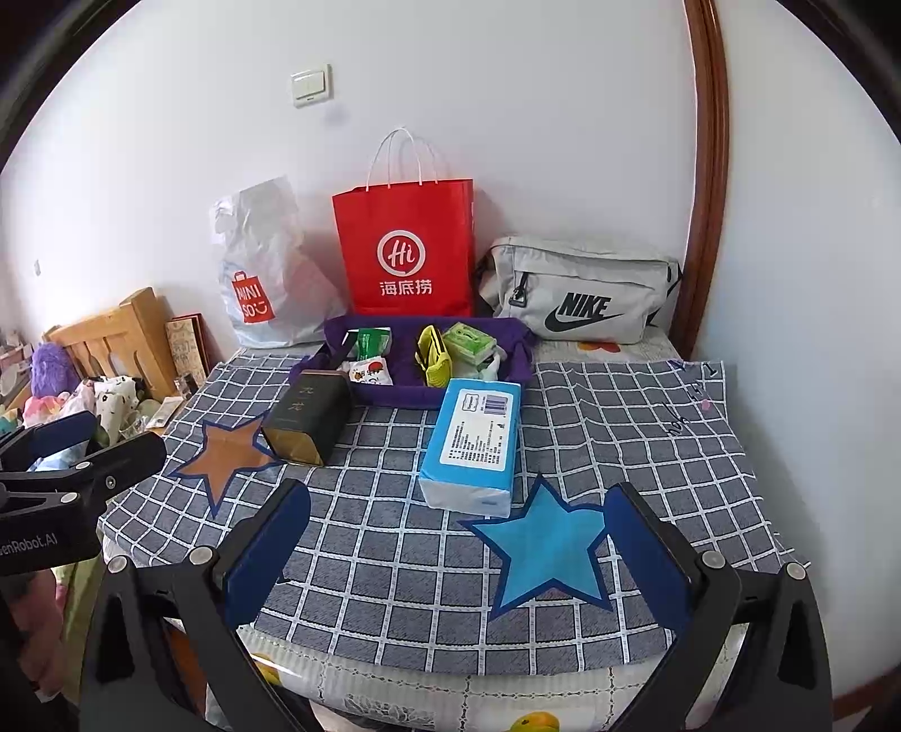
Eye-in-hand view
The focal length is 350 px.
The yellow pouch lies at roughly 458 millimetres from the camera.
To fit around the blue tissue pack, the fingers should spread 89 millimetres.
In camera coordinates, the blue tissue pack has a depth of 329 millimetres.
